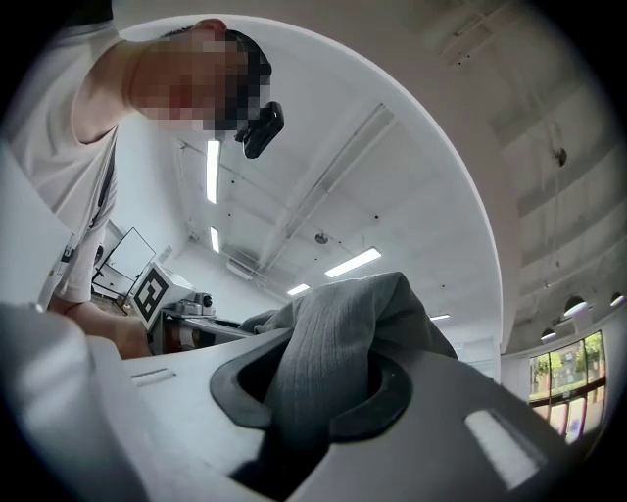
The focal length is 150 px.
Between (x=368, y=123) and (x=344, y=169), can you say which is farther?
(x=344, y=169)

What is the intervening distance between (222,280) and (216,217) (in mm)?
2402

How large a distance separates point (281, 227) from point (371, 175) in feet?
6.834

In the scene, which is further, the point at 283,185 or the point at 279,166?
the point at 283,185

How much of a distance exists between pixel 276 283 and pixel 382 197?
14.838 ft

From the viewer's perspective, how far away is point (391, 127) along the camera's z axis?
129.8 centimetres

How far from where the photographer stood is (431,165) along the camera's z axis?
1567 mm

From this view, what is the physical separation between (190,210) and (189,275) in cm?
227.8

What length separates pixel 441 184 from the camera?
5.612ft

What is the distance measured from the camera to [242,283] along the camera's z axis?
523.3 centimetres

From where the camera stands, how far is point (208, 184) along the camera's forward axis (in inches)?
80.71

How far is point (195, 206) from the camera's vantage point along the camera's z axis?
139.74 inches

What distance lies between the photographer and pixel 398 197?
215.1 cm

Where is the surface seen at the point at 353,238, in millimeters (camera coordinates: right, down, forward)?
(890, -352, 3162)

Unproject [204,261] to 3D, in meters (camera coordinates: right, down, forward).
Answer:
(-4.033, 0.238, 4.833)

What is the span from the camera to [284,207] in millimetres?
2933

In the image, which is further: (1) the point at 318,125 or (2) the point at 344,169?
(2) the point at 344,169

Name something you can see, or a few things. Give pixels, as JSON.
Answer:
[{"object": "ribbed cloth", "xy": [343, 343]}]
